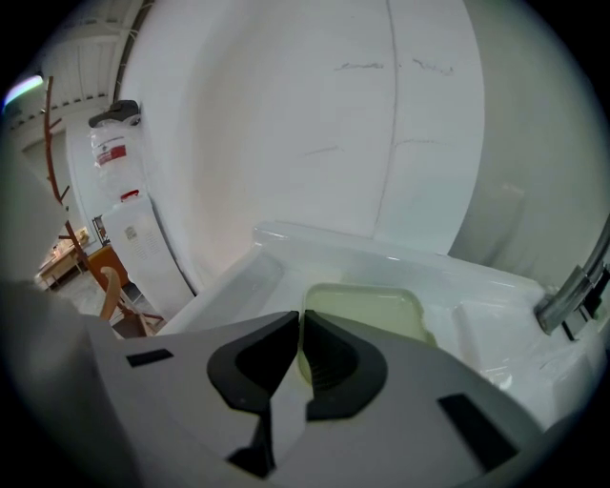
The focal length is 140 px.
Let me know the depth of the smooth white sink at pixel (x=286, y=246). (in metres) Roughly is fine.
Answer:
0.19 metres
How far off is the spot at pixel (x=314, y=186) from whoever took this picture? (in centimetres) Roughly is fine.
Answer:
17 centimetres
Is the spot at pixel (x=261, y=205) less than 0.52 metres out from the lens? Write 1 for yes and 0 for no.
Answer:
1
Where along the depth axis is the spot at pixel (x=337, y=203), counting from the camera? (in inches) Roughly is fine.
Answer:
6 inches
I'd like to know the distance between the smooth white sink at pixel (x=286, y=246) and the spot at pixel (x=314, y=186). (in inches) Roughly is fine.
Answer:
3 inches
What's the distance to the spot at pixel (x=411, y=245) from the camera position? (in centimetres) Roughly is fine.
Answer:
15 centimetres
